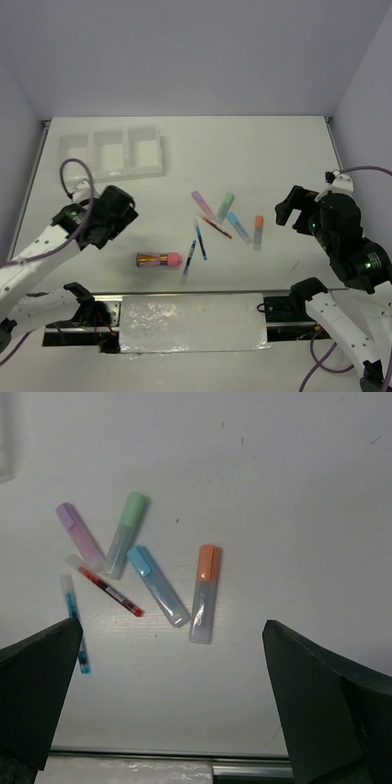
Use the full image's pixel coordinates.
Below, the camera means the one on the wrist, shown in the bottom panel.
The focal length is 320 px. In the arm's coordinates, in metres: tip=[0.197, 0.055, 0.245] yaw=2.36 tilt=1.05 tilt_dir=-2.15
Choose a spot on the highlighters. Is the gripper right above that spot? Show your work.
Highlighters: pixel (161, 589)
Where the gripper would land: (246, 631)
Gap right in the picture ≈ -0.103 m
Gap up in the picture ≈ 0.051 m
Picture right, in the arm's axes = (cos(yaw), sin(yaw)) = (cos(2.36), sin(2.36)) = (-0.710, 0.704)
Picture up, in the arm's axes = (-sin(yaw), cos(yaw)) = (-0.704, -0.710)
Move = gap right × picture right + gap up × picture up = -0.103 × (-0.710, 0.704) + 0.051 × (-0.704, -0.710) = (0.037, -0.109) m
Goal = tip + move = (0.197, 0.055) + (0.037, -0.109) = (0.234, -0.054) m
Distance to move = √(0.037² + (-0.109)²) = 0.115 m
Lined up (within 0.02 m)? 0.115 ≥ 0.02, so no
